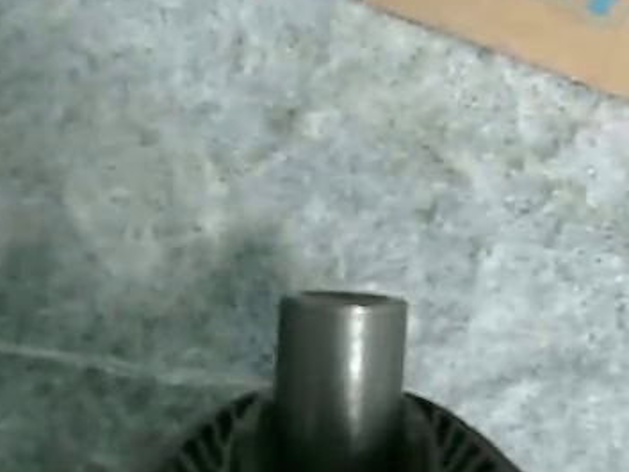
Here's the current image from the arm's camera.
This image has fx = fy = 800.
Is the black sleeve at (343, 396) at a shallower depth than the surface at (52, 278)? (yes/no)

Yes

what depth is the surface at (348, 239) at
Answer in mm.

159 mm

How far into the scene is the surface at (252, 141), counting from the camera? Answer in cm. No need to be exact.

16 cm

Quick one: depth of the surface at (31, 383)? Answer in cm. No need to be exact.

15 cm

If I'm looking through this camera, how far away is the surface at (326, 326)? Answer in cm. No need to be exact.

11 cm

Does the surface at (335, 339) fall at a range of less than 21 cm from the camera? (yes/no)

Yes

